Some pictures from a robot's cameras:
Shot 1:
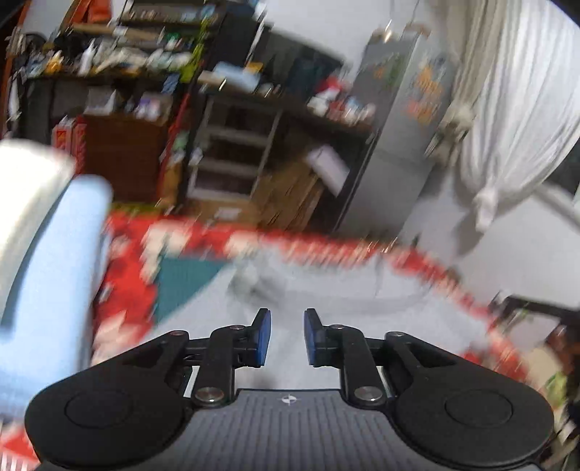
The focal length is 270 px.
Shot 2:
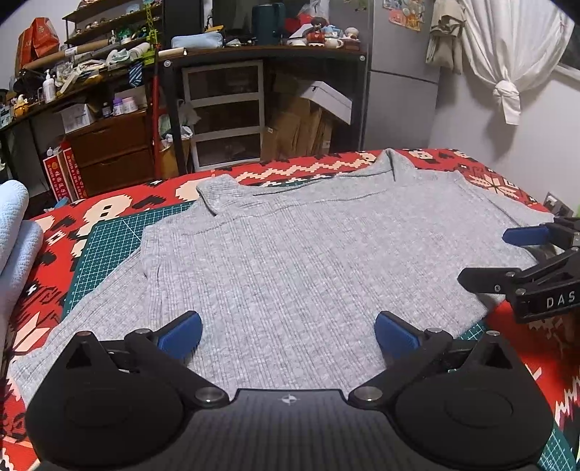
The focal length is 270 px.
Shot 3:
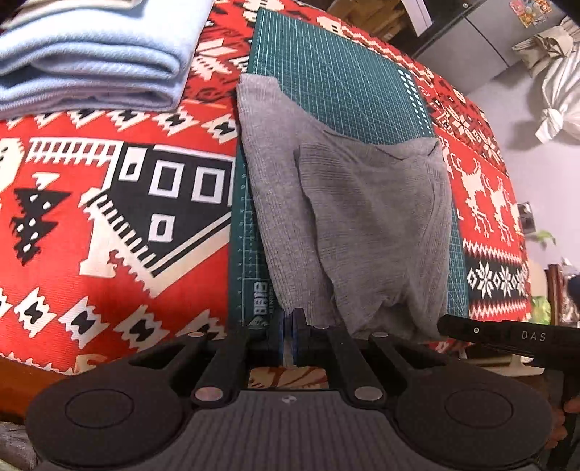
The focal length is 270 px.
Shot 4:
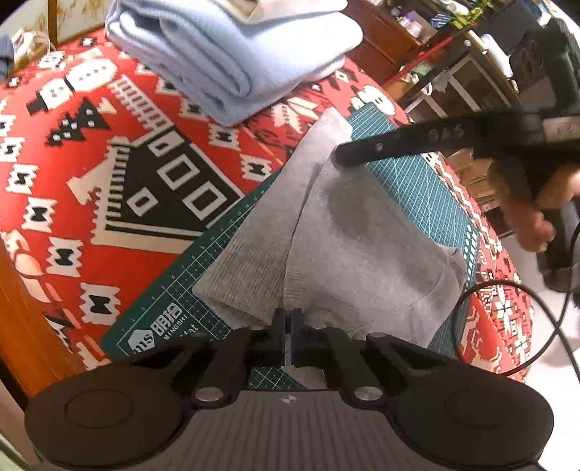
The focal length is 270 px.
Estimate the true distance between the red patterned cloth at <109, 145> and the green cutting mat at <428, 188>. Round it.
about 16 inches

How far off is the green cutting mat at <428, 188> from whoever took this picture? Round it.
about 14 inches

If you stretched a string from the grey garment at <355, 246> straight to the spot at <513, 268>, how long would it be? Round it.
about 20 inches

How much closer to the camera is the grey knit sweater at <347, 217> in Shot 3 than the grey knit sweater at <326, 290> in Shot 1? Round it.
6 inches

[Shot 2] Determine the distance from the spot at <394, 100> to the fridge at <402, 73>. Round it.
about 7 inches

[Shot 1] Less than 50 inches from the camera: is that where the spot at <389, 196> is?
no

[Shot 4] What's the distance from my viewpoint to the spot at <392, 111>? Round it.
about 16 inches

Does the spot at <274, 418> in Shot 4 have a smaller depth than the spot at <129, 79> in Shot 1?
yes

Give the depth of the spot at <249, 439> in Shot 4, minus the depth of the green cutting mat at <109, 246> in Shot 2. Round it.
-7 inches

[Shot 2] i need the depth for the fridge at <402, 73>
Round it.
about 44 inches

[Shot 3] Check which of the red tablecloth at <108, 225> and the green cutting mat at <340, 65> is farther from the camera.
the green cutting mat

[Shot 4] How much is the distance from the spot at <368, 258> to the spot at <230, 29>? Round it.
about 9 inches

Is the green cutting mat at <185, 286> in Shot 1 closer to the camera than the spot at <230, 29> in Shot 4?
no

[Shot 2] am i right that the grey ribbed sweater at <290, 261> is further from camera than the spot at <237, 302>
yes

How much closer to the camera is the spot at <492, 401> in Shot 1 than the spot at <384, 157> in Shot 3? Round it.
9 inches

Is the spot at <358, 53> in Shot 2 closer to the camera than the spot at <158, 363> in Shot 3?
no

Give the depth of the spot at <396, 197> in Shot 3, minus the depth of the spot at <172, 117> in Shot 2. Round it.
-31 inches

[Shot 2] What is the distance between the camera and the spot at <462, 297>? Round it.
about 7 inches

